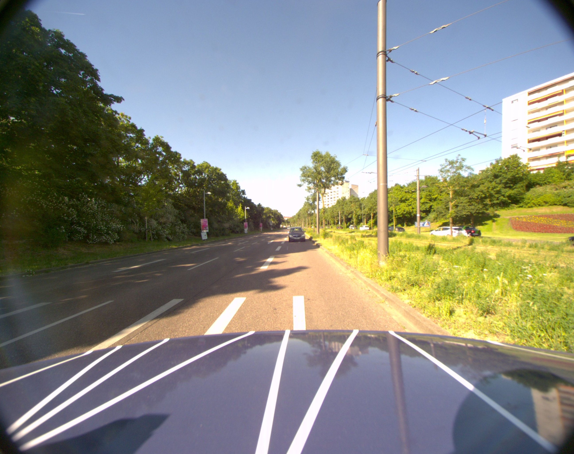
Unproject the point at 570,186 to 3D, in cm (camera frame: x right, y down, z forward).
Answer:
(4506, -677, 3222)

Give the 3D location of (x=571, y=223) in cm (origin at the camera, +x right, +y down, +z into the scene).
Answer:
(3776, -83, 2689)

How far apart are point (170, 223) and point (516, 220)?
50485mm

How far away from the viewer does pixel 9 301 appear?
5.23 m

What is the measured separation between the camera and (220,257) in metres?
11.8

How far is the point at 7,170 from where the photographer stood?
34.5ft

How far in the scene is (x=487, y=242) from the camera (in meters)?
13.7

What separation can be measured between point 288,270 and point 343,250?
3638 mm

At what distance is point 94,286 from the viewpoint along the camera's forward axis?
21.3 ft

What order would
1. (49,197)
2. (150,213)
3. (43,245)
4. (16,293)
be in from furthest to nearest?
(150,213) → (49,197) → (43,245) → (16,293)

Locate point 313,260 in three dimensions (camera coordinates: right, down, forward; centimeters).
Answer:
(125, 153, 988)

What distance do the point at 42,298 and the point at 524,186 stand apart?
5559cm

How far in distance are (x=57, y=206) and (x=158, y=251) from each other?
674cm

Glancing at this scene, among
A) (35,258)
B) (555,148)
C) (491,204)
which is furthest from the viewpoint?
(555,148)

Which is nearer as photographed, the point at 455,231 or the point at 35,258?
the point at 35,258

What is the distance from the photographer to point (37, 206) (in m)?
12.1

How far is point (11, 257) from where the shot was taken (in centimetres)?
988

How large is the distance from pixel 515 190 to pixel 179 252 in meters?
51.1

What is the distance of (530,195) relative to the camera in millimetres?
34346

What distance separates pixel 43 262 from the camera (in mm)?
10100

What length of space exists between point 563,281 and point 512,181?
50.8 m

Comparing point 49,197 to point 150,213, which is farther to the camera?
point 150,213
